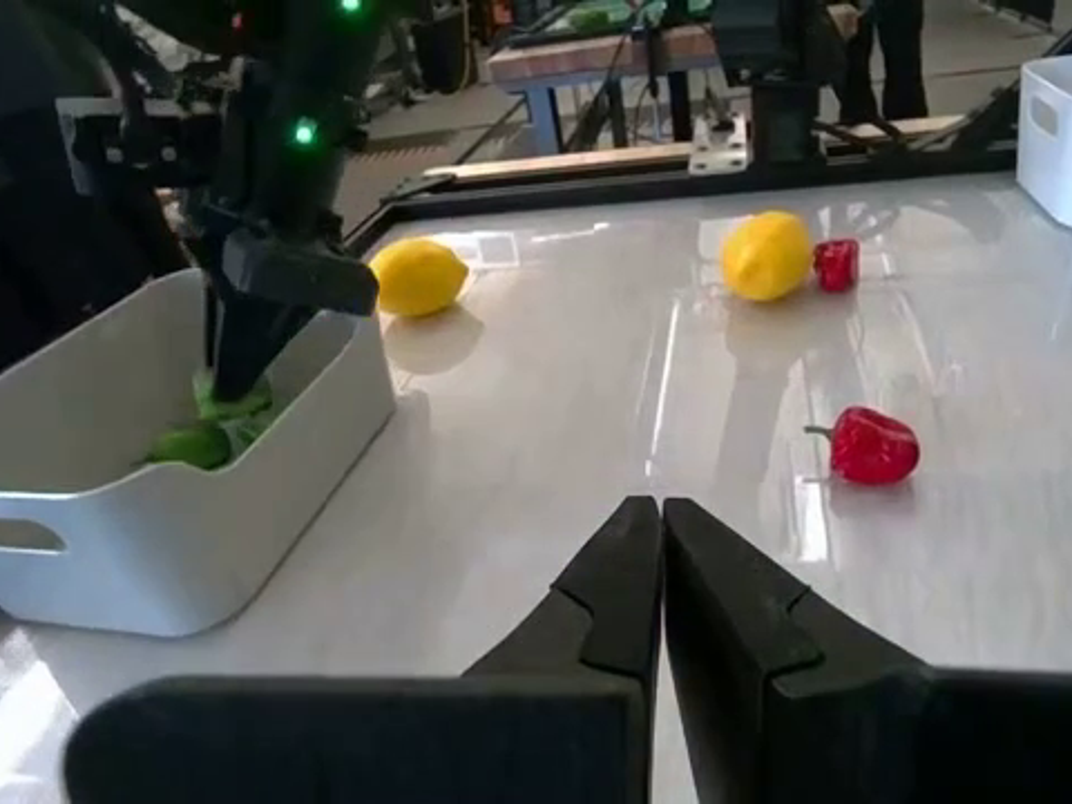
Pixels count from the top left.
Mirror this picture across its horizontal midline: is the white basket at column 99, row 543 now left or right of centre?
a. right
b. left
b
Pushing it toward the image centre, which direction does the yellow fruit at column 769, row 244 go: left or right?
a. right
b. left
b
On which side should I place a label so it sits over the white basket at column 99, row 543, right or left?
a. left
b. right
a
